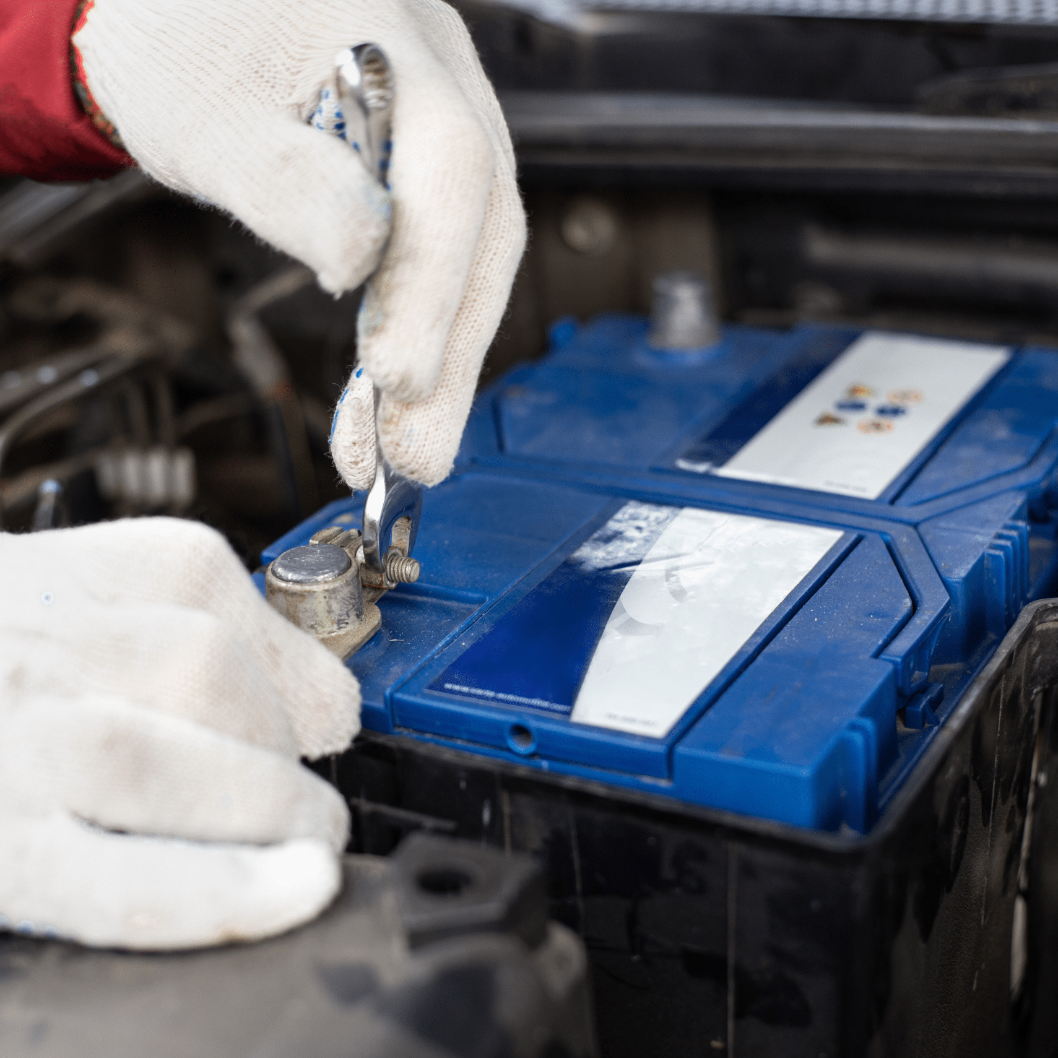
Q: width of the battery terminal clamp at (337, 586) in inches?
A: 1.7
Q: What's your best estimate of how long the metal wrench head at (366, 105) is in inches?
A: 1.5
Q: From where this photo was taken, how far away is the white label on battery at (868, 414) in inches?
A: 28.5
